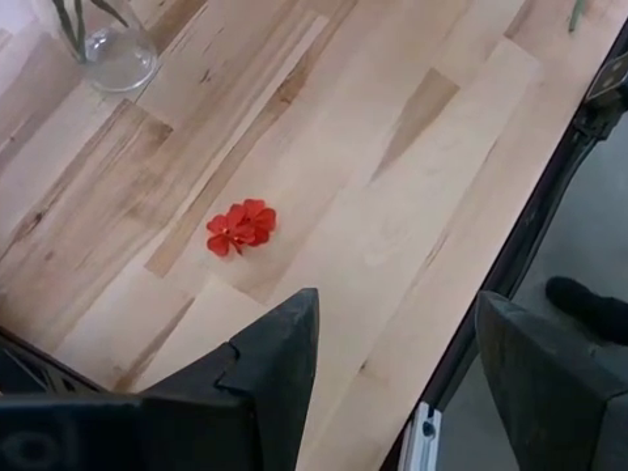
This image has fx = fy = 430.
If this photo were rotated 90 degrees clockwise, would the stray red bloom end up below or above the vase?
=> below
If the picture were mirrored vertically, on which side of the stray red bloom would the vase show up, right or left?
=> left
